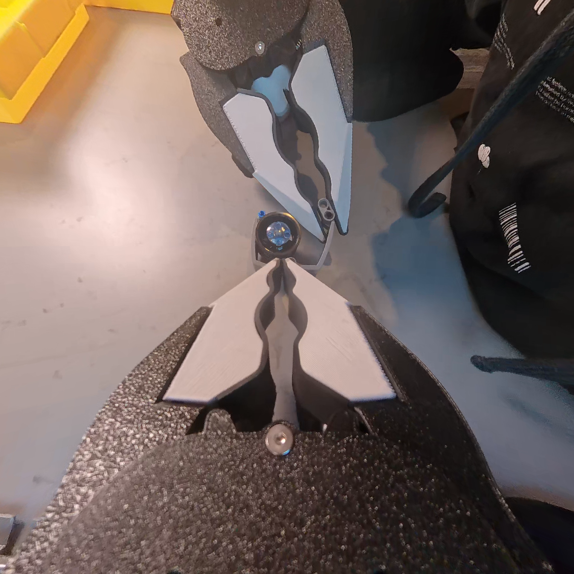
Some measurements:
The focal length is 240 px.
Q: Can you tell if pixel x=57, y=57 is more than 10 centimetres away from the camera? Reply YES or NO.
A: YES
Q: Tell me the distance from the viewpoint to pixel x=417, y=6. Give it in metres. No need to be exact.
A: 0.22
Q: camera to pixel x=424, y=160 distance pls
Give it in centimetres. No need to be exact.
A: 24
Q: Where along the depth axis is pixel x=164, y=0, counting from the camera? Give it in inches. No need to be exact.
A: 12
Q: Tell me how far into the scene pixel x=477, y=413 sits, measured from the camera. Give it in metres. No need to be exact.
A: 0.16
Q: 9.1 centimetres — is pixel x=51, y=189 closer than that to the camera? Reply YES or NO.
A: NO
